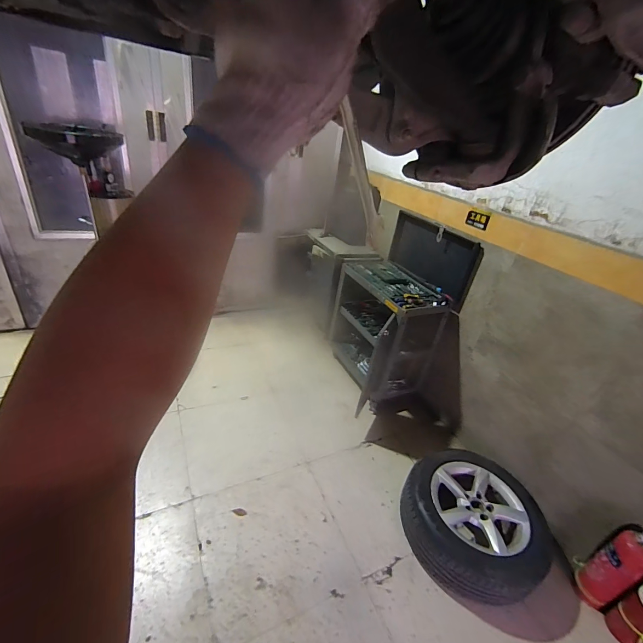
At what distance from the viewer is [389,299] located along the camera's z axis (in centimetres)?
210.9

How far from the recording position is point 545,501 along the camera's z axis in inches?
69.06

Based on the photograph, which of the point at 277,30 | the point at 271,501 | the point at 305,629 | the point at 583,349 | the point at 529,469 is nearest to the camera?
the point at 277,30

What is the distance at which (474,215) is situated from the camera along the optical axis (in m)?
1.930

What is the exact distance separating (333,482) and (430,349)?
1.026 metres

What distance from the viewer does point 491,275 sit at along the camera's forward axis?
1875 millimetres

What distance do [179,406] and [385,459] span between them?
4.341ft

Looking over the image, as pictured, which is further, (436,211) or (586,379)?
(436,211)

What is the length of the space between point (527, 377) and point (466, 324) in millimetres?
452

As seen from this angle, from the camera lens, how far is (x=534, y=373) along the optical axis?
170.8 centimetres

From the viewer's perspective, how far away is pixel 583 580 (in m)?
1.381

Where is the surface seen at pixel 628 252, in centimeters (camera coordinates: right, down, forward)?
(122.4, -27.6, 131.9)

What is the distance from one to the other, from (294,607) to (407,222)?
2290 millimetres

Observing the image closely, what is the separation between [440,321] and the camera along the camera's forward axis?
2122 millimetres

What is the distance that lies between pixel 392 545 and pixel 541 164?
1.918 m

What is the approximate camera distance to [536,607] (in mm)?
1327

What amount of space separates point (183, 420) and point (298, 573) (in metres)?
1.077

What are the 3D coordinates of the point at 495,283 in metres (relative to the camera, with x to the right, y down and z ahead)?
(0.975, -0.210, 1.853)

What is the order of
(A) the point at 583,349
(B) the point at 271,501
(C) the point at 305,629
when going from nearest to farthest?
(C) the point at 305,629 → (A) the point at 583,349 → (B) the point at 271,501

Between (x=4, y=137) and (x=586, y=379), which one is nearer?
(x=586, y=379)

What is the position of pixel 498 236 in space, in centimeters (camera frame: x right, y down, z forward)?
(97.2, -46.9, 182.0)

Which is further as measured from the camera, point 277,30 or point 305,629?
point 305,629

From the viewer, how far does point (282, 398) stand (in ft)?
7.433
